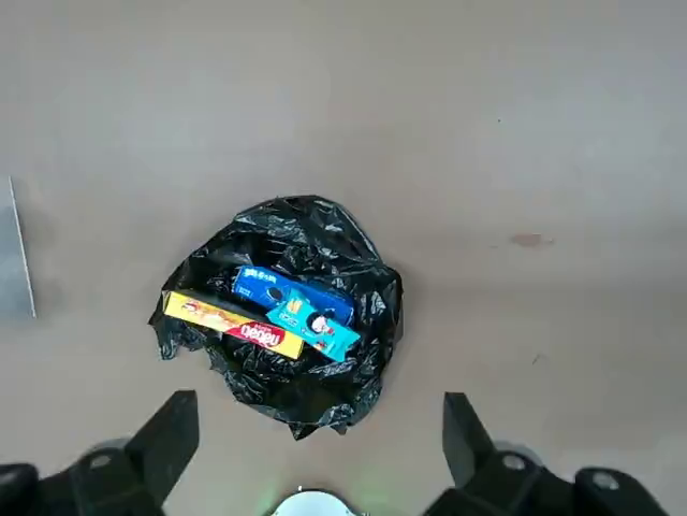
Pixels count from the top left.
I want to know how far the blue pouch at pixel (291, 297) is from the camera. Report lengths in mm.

~587 millimeters.

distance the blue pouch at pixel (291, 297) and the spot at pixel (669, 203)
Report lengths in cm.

~61.3 centimeters.

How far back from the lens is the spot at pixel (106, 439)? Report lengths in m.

~0.725 meters.

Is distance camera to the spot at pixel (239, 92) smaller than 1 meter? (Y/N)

Y.

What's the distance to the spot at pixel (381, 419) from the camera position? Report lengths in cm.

~72.5 centimeters.

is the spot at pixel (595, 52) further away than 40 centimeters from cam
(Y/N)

Y.

